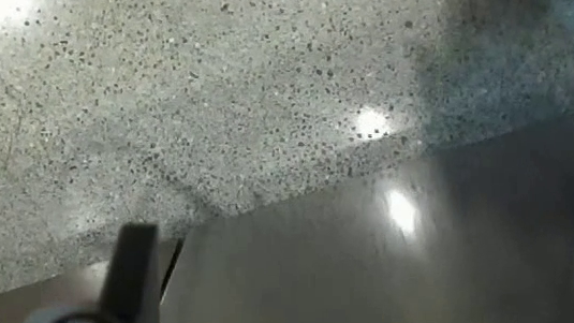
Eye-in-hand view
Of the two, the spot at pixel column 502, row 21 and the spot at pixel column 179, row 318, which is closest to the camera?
spot at pixel column 179, row 318

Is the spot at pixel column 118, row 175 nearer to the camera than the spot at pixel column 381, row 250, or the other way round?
spot at pixel column 381, row 250

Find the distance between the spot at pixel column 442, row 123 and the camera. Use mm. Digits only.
1019

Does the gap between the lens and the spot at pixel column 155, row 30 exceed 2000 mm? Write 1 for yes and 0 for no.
0

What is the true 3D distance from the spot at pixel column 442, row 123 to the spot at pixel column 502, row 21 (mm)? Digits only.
142

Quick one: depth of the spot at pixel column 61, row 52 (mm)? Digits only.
995

